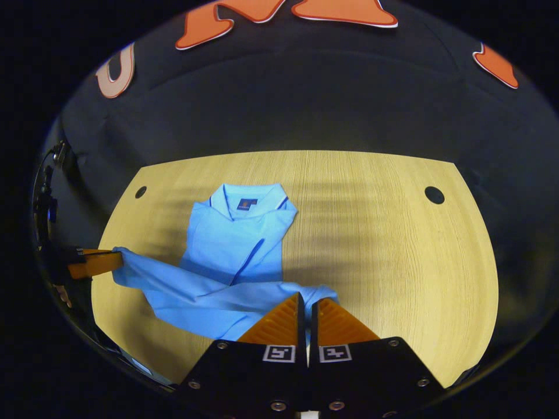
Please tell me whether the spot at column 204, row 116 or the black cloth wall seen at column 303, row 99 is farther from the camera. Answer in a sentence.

Comparing the spot at column 204, row 116 with the black cloth wall seen at column 303, row 99, the object at greater depth is the spot at column 204, row 116.

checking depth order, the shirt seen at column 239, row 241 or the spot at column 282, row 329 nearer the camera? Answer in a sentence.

In the depth comparison of the shirt seen at column 239, row 241 and the spot at column 282, row 329, the closer one is the spot at column 282, row 329.

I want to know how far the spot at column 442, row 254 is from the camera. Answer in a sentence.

In this image, the depth of the spot at column 442, row 254 is roughly 242 mm.

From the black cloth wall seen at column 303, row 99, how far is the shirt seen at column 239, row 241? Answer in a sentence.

The distance from the black cloth wall seen at column 303, row 99 to the shirt seen at column 239, row 241 is 334 mm.

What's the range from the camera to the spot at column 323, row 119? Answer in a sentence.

The range from the camera to the spot at column 323, row 119 is 354 mm.

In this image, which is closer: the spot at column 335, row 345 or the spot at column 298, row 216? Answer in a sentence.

Between the spot at column 335, row 345 and the spot at column 298, row 216, the lens is nearest to the spot at column 335, row 345.

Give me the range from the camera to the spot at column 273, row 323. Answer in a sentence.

From the viewpoint of this photo, the spot at column 273, row 323 is 95 mm away.

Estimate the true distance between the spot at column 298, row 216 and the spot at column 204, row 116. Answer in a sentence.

The distance from the spot at column 298, row 216 to the spot at column 204, row 116 is 343 mm.

